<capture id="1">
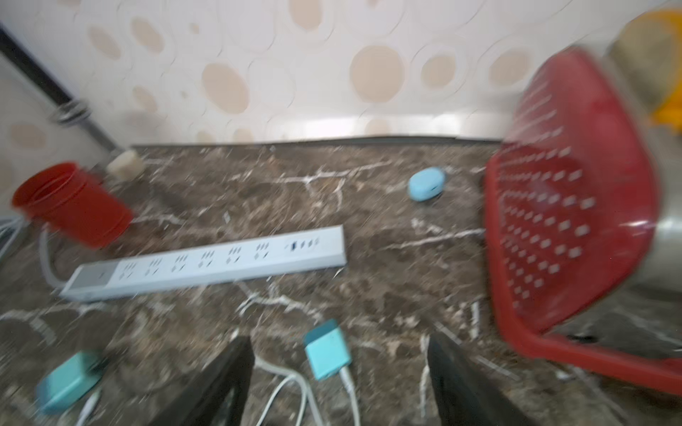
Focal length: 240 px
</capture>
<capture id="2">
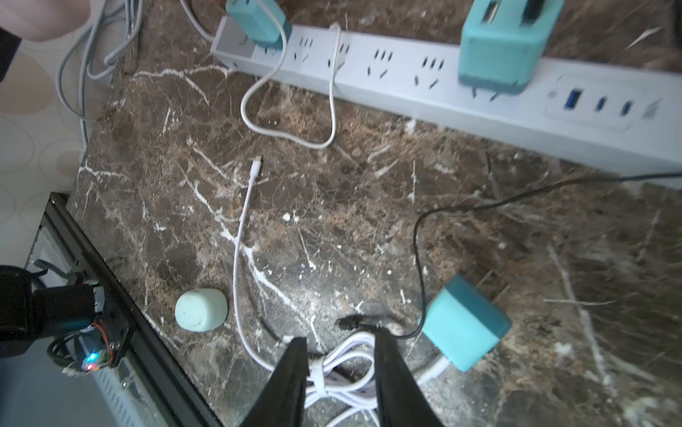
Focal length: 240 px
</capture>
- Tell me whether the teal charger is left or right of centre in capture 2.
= right
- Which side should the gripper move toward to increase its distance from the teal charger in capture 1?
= right
